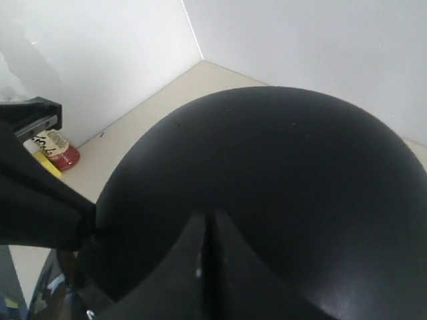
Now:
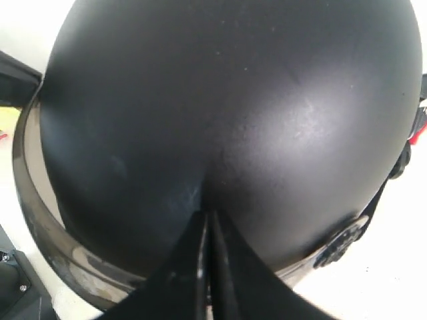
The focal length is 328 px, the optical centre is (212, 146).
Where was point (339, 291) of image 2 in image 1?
out of view
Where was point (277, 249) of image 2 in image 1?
out of view
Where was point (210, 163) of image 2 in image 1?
out of view
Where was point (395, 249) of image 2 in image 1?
out of view
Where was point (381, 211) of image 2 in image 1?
out of view
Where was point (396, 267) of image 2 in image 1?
out of view
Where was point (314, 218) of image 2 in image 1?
out of view
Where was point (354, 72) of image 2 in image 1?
out of view
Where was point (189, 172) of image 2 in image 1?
out of view
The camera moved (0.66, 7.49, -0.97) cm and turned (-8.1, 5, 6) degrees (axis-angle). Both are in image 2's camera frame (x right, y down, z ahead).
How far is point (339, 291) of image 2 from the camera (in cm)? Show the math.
Match in image 1: out of view, so can't triangulate
Depth ≈ 40.8 cm
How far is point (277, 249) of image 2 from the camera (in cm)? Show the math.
Match in image 1: out of view, so can't triangulate
Depth ≈ 12.3 cm
